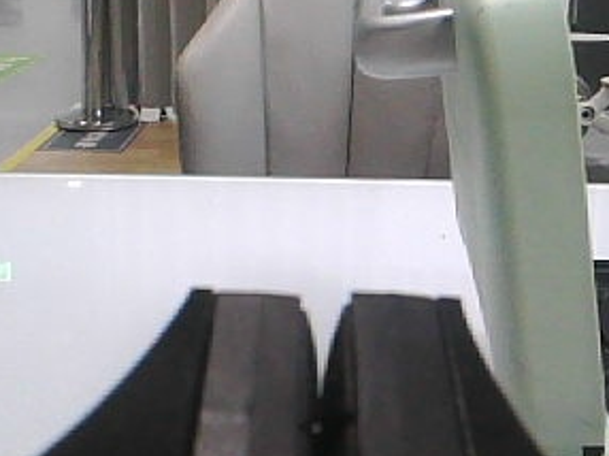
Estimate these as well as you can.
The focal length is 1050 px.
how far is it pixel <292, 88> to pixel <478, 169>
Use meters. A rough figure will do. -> About 1.17 m.
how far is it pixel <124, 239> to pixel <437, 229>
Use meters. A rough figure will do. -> About 0.24 m.
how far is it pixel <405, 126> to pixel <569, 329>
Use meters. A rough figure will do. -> About 1.17 m.
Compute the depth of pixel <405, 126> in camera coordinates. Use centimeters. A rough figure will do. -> About 150 cm.
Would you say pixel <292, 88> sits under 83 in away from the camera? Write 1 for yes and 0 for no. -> 1
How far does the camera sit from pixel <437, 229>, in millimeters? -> About 833 mm.
